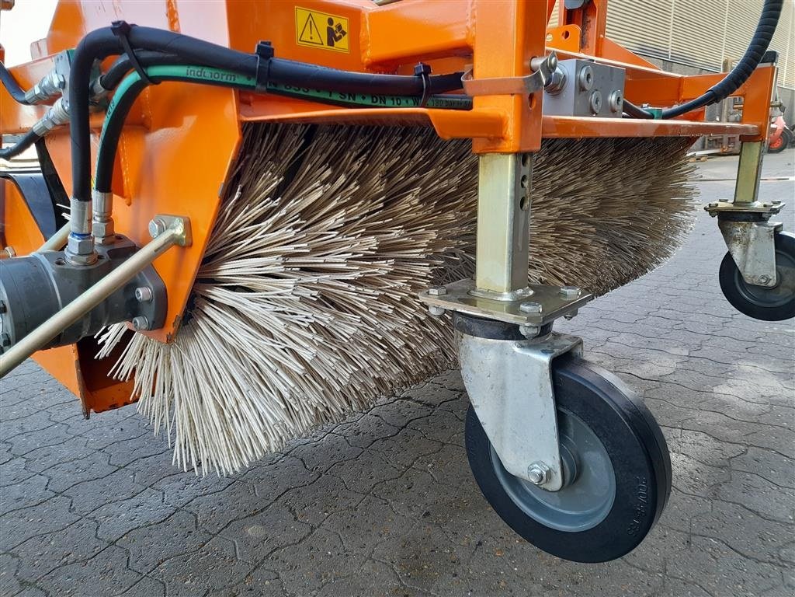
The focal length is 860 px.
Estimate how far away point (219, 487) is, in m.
1.39
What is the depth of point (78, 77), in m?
0.86
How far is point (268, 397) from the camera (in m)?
1.00
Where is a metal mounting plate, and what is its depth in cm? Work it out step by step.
Location: (507, 307)
Edges: (420, 299), (590, 299)
Span in the image = 590 - 420 = 170 px
Real span ≈ 16.8 cm
Depth = focal length · real span / span in the image = 860 · 16.8 / 170 = 85.0 cm
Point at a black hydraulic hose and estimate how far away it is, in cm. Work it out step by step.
Location: (219, 61)
Edges: (69, 90), (457, 74)
Span in the image = √((457 - 69)² + (90 - 74)²) = 388 px
Real span ≈ 37.9 cm
Depth = focal length · real span / span in the image = 860 · 37.9 / 388 = 84.0 cm
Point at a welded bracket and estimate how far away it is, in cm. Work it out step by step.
Location: (518, 401)
Edges: (501, 340), (543, 487)
Span in the image = √((543 - 501)² + (487 - 340)²) = 153 px
Real span ≈ 15.1 cm
Depth = focal length · real span / span in the image = 860 · 15.1 / 153 = 84.9 cm
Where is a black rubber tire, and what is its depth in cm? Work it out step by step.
Location: (623, 452)
Edges: (570, 560), (611, 375)
Span in the image = √((611 - 570)² + (560 - 375)²) = 189 px
Real span ≈ 18.1 cm
Depth = focal length · real span / span in the image = 860 · 18.1 / 189 = 82.4 cm
